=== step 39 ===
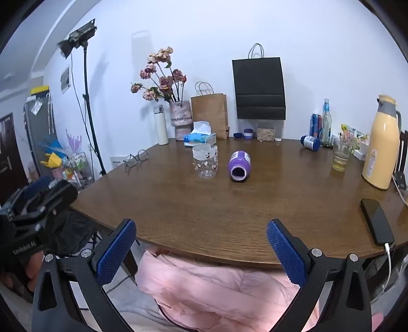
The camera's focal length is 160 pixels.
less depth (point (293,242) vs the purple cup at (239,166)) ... point (293,242)
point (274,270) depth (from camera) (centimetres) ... 24
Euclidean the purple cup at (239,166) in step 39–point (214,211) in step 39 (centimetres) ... 14
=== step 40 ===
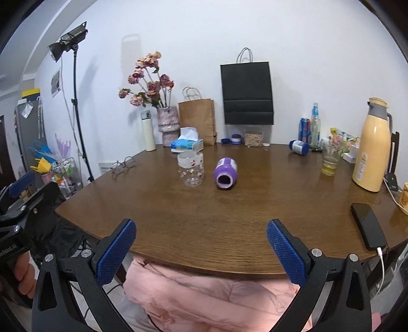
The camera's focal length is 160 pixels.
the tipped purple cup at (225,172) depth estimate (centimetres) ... 40
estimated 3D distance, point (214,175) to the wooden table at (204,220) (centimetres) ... 14
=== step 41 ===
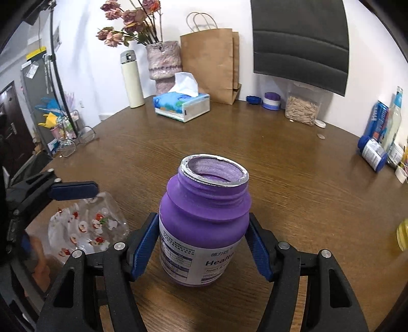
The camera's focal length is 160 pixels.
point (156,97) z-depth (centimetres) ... 41
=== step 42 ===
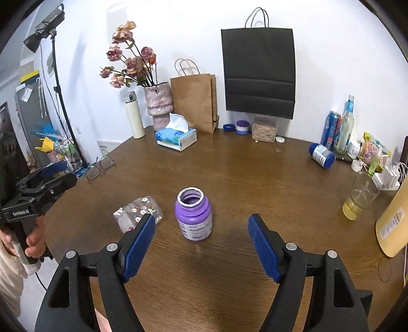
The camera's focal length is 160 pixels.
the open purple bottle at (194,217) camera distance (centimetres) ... 25
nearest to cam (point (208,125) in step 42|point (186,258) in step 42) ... point (186,258) in step 42
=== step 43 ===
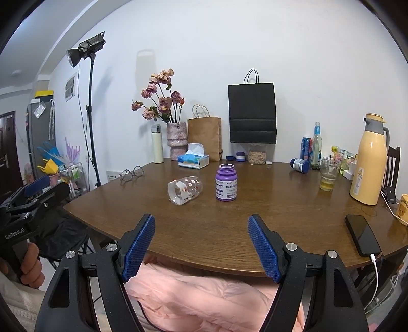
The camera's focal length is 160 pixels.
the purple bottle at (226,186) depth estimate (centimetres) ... 43
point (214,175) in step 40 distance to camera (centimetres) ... 42
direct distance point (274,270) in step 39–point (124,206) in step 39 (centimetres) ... 38
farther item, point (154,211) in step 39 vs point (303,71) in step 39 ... point (303,71) in step 39
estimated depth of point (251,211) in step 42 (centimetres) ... 33
